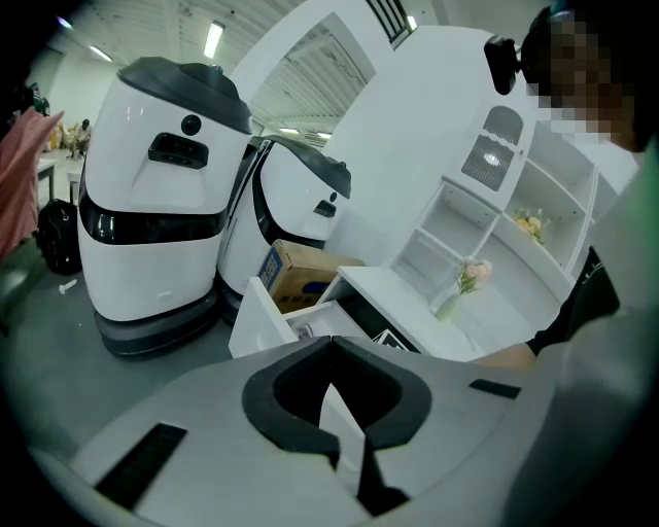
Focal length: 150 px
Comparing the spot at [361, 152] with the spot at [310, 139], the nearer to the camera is the spot at [361, 152].
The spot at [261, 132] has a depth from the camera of 424.3cm.
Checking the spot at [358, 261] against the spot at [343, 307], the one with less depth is the spot at [343, 307].
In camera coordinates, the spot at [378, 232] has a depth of 100.9cm.
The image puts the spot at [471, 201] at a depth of 52.8cm.
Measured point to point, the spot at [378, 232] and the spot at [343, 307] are 59.6cm apart.
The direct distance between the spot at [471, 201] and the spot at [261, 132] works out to 646.3cm.
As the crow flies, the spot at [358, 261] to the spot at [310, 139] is 505.5cm.
